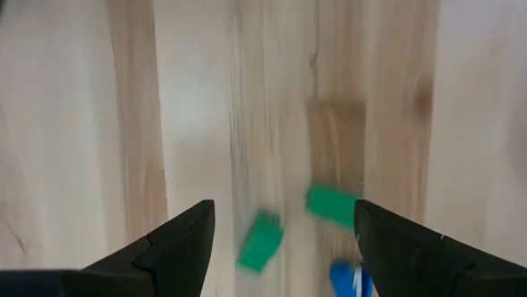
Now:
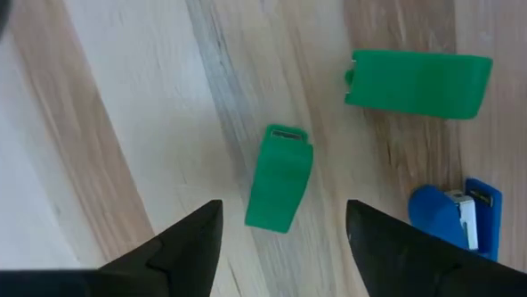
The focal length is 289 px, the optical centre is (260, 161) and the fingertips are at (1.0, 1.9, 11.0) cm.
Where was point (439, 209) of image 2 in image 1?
[343, 275]
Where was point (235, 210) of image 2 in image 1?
[228, 258]
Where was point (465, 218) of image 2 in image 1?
[355, 282]
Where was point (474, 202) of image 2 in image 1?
[361, 274]
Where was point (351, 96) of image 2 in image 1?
[307, 208]
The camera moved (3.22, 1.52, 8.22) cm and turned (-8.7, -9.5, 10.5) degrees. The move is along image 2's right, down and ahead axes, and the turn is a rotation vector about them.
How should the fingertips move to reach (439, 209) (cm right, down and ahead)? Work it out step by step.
In image 1: (343, 275)
Lens distortion: small
Corrected for the turn = (343, 275) rotated by (8.7, 9.5, -10.5) degrees = (409, 211)
Shift in x = 409 - 439 = -30 px
Pixels from centre = 409 - 260 = 149 px
Depth = (focal length × move right - pixels from centre × move ahead) / shift = (289 × 3.22 - 149 × 8.22) / (-30) = (930.58 - 1224.78) / (-30) = -294.2 / (-30) = 9.8 cm
Right of the camera = (x - centre x) × depth / focal length = (439 - 260) × 9.8 / 289 = 6.1 cm
Down from the camera = (y - centre y) × depth / focal length = (209 - 161) × 9.8 / 289 = 1.6 cm
Offset = (right, down, depth) - fingertips = (6.1, 1.6, 9.8) - (1.0, 1.9, 11.0) = (5.1, -0.3, -1.2) cm
Would the fingertips close on that exact spot? no
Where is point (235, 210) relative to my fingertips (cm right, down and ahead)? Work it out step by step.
In image 1: (228, 258)
Lens distortion: small
Corrected for the turn = (228, 258) rotated by (8.7, 9.5, -10.5) degrees = (290, 211)
Shift in x = 290 - 235 = 55 px
Pixels from centre = 290 - 260 = 30 px
Depth = (focal length × move right - pixels from centre × move ahead) / shift = (289 × 3.22 - 30 × 8.22) / 55 = (930.58 - 246.6) / 55 = 683.98 / 55 = 12.4 cm
Right of the camera = (x - centre x) × depth / focal length = (235 - 260) × 12.4 / 289 = -1.1 cm
Down from the camera = (y - centre y) × depth / focal length = (210 - 161) × 12.4 / 289 = 2.1 cm
Offset = (right, down, depth) - fingertips = (-1.1, 2.1, 12.4) - (1.0, 1.9, 11.0) = (-2.1, 0.2, 1.4) cm
Would the fingertips close on that exact spot? maybe
